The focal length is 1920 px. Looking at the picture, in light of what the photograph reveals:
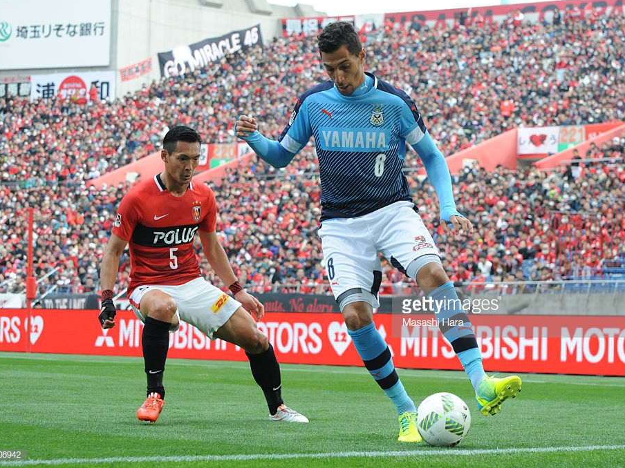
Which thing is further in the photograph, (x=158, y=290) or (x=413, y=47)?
(x=413, y=47)

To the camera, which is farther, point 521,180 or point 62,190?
point 62,190

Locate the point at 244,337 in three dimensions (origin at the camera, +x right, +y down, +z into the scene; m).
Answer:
(-0.54, 0.81, 15.09)

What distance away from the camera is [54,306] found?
148ft

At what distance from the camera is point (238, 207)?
57.4 meters

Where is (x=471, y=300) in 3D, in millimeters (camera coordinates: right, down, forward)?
(2770, 1165, 33423)

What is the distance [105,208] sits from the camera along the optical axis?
6054cm

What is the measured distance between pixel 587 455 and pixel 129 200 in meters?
5.65

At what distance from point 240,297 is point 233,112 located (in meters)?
64.3

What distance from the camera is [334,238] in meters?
12.7

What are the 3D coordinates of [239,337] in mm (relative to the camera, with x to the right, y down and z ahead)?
(-576, 816, 15121)

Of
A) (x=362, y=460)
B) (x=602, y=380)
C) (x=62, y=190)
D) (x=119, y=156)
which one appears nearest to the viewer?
(x=362, y=460)

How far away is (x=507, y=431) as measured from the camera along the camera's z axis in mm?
13337

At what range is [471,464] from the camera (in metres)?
9.44

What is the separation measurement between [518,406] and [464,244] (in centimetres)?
2533

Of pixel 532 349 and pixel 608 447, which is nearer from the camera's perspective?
pixel 608 447

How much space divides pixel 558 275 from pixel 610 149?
45.7 feet

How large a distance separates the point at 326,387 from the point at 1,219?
41.5 meters

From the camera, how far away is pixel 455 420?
11043 millimetres

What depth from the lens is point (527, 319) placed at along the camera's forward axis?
30888 mm

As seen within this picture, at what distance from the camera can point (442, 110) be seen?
222 feet

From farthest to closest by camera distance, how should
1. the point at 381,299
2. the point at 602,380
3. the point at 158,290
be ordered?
1. the point at 381,299
2. the point at 602,380
3. the point at 158,290

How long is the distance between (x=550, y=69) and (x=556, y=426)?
54836mm
